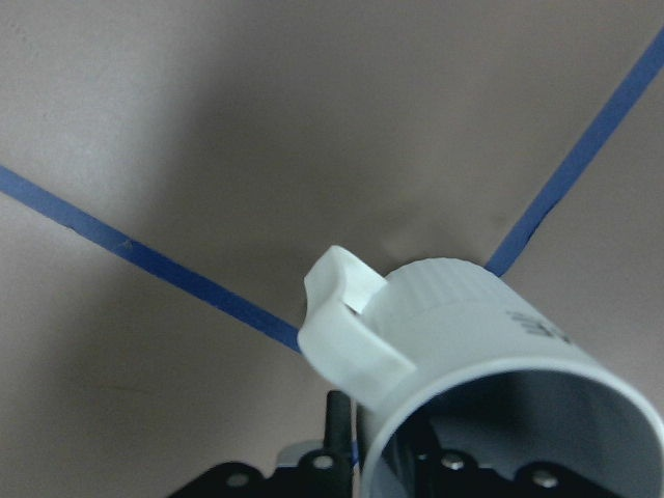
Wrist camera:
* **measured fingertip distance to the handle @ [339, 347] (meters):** 0.044
